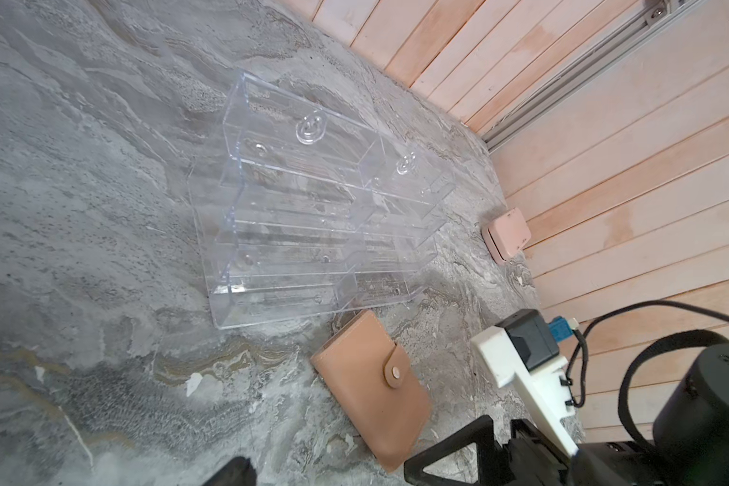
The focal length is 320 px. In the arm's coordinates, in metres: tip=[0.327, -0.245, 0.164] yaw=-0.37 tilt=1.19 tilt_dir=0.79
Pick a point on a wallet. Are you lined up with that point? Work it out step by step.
Wallet: pixel (362, 364)
Where the gripper would land if lowered straight down: (229, 481)
Error right in the picture ≈ 0.074 m
Error up in the picture ≈ 0.078 m
Picture right, in the arm's axes = (cos(yaw), sin(yaw)) = (cos(-0.37), sin(-0.37)) = (0.932, -0.362)
Picture up, in the arm's axes = (-sin(yaw), cos(yaw)) = (0.362, 0.932)
Move = error right × picture right + error up × picture up = 0.074 × (0.932, -0.362) + 0.078 × (0.362, 0.932) = (0.097, 0.046) m
New position = tip + move = (0.327, -0.245) + (0.097, 0.046) = (0.424, -0.199) m
Length of the move = √(0.097² + 0.046²) = 0.107 m
Lined up (within 0.02 m)? 0.107 ≥ 0.02, so no
